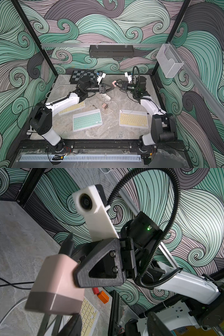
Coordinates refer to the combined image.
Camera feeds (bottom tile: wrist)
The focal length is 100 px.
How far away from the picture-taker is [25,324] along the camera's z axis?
0.911 ft

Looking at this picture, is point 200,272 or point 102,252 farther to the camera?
point 200,272

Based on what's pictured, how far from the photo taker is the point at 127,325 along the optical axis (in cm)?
43.6

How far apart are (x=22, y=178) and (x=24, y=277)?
453 mm

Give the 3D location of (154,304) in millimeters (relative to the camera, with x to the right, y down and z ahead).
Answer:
(310, 357, 744)

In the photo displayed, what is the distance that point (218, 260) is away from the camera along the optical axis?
581 millimetres

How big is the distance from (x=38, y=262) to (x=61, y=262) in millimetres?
413

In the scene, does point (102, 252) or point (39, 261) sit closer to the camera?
point (102, 252)

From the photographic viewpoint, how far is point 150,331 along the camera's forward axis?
0.085 meters

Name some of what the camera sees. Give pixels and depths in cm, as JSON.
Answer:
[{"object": "pink adapter", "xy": [56, 281], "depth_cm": 8.1}]

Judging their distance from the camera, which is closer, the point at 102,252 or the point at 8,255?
the point at 102,252

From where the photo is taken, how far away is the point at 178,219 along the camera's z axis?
0.538 metres

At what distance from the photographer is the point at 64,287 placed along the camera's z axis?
0.085 meters

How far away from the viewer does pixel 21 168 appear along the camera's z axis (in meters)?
0.479

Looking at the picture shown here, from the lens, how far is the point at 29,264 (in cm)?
38.9

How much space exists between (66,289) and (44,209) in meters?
0.657

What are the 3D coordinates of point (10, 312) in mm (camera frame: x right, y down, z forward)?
(-266, 149, 270)

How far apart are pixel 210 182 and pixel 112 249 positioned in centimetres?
62.4
